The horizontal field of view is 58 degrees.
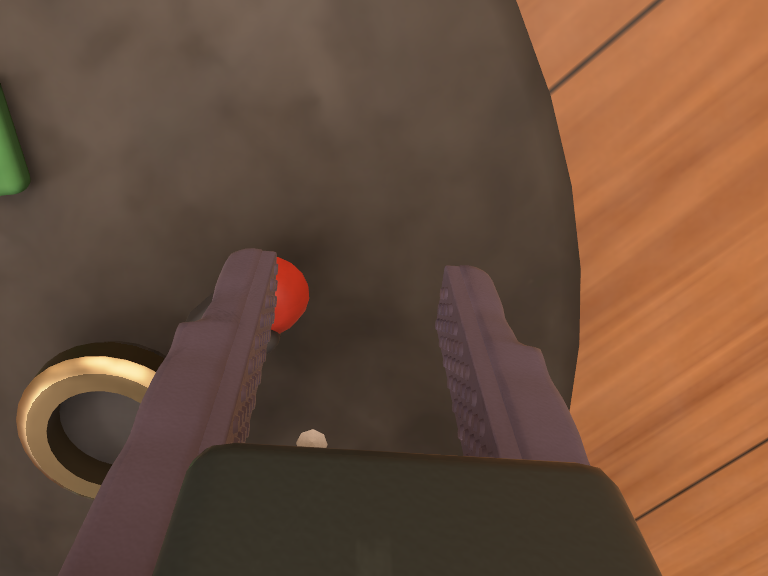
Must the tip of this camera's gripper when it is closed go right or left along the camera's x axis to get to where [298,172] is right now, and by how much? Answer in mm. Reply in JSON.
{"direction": "left", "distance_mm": 21}

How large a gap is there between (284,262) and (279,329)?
0.062 ft

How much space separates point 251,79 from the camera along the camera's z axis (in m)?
0.21

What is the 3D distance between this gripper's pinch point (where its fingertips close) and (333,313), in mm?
80

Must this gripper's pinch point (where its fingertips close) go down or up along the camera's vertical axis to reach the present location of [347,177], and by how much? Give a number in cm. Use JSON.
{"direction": "up", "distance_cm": 3.6}

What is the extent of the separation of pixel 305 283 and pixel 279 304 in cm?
1.1

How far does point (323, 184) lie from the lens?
0.23 meters

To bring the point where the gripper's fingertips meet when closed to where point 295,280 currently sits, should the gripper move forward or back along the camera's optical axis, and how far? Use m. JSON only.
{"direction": "forward", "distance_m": 0.026}

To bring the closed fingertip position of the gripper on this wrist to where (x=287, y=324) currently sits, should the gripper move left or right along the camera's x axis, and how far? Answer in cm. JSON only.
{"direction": "left", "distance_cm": 2.1}

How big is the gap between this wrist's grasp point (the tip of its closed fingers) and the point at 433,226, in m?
0.07

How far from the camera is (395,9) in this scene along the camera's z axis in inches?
8.02

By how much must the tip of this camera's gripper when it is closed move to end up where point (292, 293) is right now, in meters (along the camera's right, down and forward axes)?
(-0.019, 0.001, 0.024)

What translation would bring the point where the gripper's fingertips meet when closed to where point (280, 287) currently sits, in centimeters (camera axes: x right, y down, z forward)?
(-2.2, 0.0, 2.2)

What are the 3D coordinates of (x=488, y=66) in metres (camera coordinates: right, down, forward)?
(0.032, -0.067, 0.211)

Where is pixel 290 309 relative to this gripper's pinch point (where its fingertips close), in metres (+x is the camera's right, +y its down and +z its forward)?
(-0.020, 0.006, 0.025)

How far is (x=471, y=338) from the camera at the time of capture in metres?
0.13

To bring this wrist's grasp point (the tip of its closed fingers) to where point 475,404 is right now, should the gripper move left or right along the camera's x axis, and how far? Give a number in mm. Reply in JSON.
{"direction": "right", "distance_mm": 22}

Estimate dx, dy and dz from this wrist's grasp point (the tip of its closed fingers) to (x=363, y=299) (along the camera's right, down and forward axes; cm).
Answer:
(-0.1, 0.4, 7.6)

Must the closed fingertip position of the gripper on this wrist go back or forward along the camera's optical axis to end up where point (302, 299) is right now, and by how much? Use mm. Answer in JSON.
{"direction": "forward", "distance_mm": 28}

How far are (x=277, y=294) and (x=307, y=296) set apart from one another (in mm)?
12
